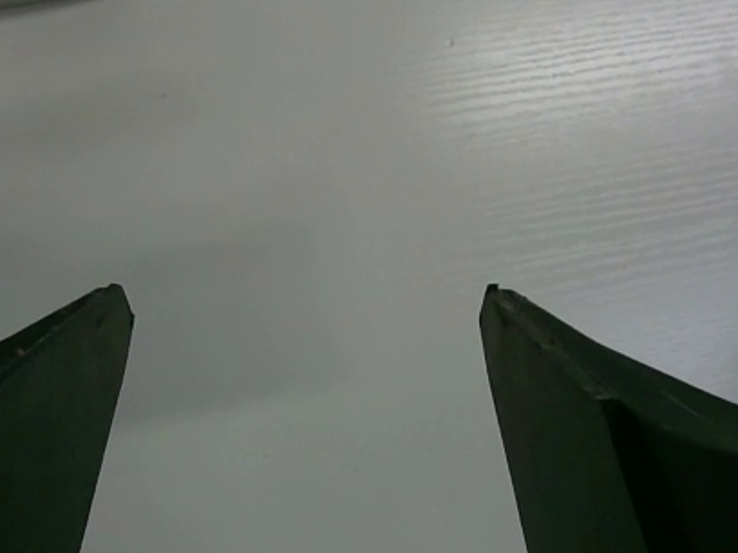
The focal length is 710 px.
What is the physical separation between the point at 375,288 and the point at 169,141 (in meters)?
0.104

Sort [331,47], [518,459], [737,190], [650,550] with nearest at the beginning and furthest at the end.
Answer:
[650,550], [518,459], [331,47], [737,190]

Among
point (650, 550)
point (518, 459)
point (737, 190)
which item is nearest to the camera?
point (650, 550)

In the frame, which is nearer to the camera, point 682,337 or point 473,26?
point 473,26

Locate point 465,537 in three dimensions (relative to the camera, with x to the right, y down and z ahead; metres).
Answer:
(0.043, 0.116, 0.330)

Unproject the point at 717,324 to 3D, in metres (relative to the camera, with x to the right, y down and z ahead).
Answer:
(0.149, 0.020, 0.313)

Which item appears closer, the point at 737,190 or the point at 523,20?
the point at 523,20

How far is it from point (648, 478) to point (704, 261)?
0.258 meters

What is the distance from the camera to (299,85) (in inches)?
10.99

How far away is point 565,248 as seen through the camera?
0.301 m

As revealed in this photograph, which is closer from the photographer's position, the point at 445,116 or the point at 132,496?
the point at 445,116

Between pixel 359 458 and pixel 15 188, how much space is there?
0.185 meters

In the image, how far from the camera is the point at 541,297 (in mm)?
305

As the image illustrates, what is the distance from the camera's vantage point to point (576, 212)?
0.977 ft

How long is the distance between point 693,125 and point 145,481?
10.95 inches

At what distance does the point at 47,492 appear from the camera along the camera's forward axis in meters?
0.107

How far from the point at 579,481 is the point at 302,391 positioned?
221mm

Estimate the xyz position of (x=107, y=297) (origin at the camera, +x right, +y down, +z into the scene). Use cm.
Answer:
(-5.1, 0.4, 13.7)

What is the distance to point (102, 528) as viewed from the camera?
319 millimetres

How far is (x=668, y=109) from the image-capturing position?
0.952 feet

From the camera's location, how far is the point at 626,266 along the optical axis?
0.999 feet

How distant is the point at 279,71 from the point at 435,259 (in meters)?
0.100

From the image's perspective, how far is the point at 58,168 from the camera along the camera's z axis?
28.1cm
